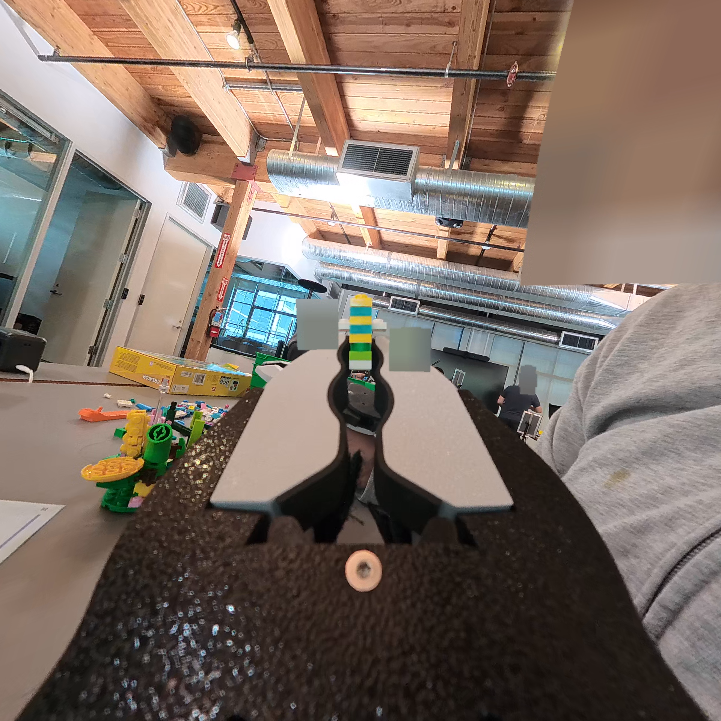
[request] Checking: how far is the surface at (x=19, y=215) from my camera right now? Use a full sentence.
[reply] The surface at (x=19, y=215) is at a depth of 2.95 m.
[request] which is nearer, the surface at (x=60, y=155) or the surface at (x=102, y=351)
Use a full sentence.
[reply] Of the surface at (x=60, y=155) and the surface at (x=102, y=351), the one in front from the camera's view is the surface at (x=60, y=155).
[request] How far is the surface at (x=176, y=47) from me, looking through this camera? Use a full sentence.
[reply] The surface at (x=176, y=47) lies at roughly 2.59 m from the camera.
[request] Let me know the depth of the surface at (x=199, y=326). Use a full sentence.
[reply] Along the camera's viewing axis, the surface at (x=199, y=326) is 3.68 m out.
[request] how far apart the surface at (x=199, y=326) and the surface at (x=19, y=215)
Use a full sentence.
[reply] The surface at (x=19, y=215) lies at a distance from the surface at (x=199, y=326) of about 1.84 m.
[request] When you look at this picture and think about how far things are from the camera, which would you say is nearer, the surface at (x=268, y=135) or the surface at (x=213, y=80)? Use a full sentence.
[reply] Of the surface at (x=213, y=80) and the surface at (x=268, y=135), the one nearer the lens is the surface at (x=213, y=80).
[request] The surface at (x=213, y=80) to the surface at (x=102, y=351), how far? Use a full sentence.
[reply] The Euclidean distance from the surface at (x=213, y=80) to the surface at (x=102, y=351) measures 3.38 m.
